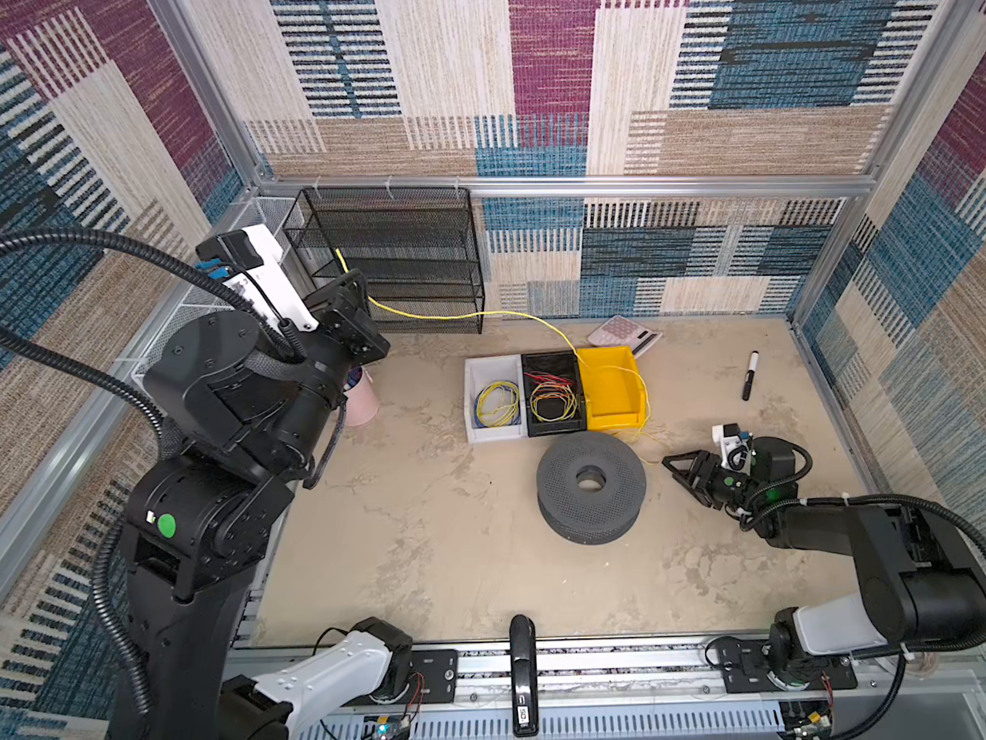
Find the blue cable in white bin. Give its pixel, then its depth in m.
(497, 406), 1.010 m
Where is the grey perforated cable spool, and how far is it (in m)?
(610, 510), 0.849 m
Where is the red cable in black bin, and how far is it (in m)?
(552, 380), 1.008 m
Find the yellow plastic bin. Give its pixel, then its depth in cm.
(608, 402), 106.7 cm
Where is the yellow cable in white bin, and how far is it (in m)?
(498, 406), 1.010 m
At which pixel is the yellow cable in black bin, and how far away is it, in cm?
(570, 402), 103.3 cm
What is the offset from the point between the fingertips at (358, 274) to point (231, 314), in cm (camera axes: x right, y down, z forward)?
-1.5, 5.9, -17.3
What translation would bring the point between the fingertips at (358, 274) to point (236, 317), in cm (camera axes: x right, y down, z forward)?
-1.1, 6.2, -17.5
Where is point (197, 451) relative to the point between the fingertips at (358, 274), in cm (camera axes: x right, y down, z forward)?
-6.5, 15.5, -13.5
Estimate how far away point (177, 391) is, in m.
0.279
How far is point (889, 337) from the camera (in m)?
0.958
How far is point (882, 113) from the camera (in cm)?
90.0
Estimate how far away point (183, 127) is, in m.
0.780
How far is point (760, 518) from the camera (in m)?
0.701
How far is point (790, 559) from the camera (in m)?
0.863
